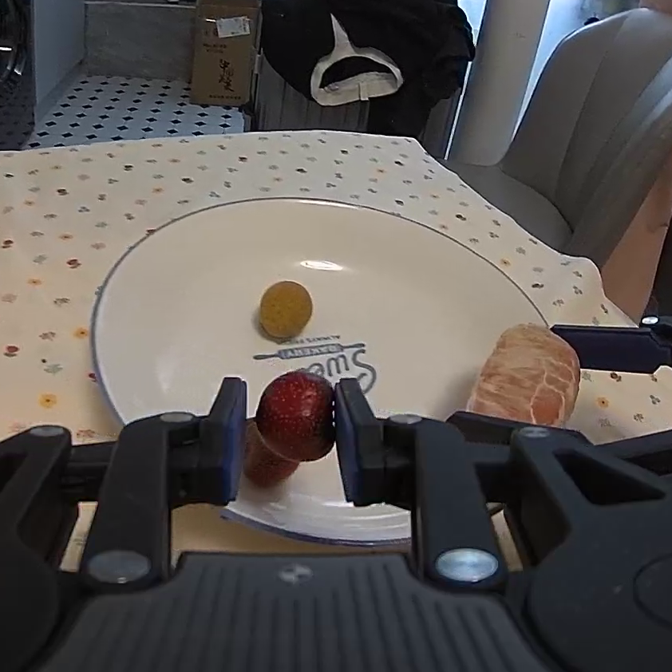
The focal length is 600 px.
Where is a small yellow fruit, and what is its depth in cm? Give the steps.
Location: (288, 303)
Opposite edges: (285, 281), (285, 339)
Apparent size = 339 - 281 = 58 px
Physical size ~ 2.8 cm
Distance = focal length * physical size / apparent size = 600 * 2.8 / 58 = 29.0 cm
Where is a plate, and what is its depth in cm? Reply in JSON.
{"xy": [412, 310], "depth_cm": 30.8}
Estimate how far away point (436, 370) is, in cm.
28.0
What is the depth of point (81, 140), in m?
2.05
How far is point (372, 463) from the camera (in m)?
0.10
